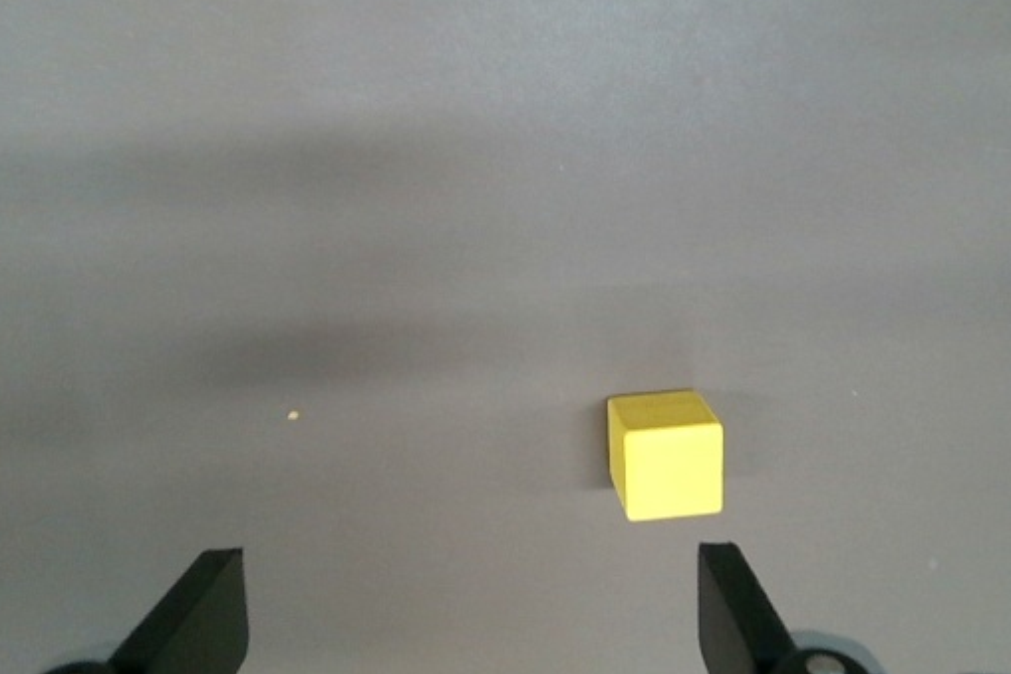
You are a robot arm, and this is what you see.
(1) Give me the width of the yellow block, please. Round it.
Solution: 2 inches
